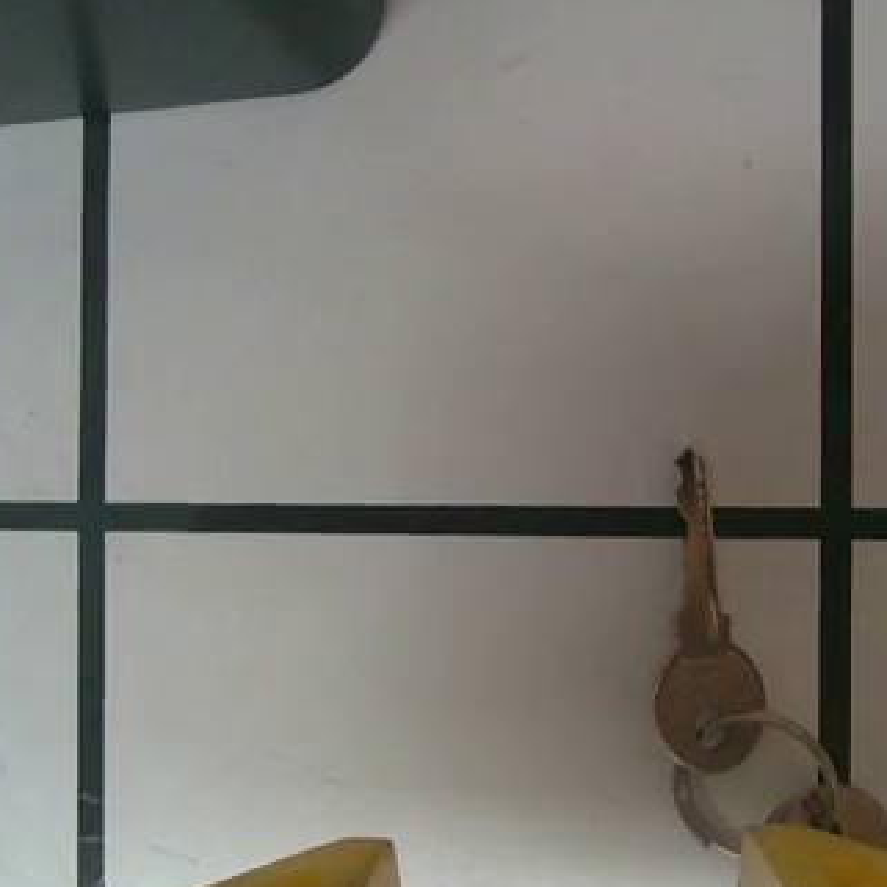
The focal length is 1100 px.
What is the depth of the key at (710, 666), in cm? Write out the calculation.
Actual size ~ 3.5 cm
Endpoints: (710, 496), (710, 772)
Apparent size = 772 - 496 = 276 px
Depth = focal length * actual size / apparent size = 1100 * 3.5 / 276 = 13.9 cm
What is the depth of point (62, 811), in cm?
15.1
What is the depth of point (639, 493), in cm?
14.1
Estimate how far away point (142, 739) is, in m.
0.149
